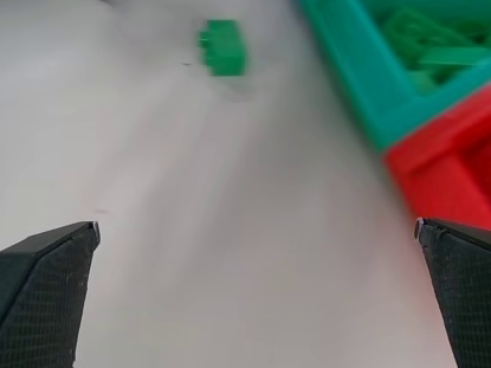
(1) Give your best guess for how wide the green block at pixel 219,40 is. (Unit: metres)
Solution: Approximately 0.026 metres.
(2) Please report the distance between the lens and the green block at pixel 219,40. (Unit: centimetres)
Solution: I'd estimate 26.0 centimetres.
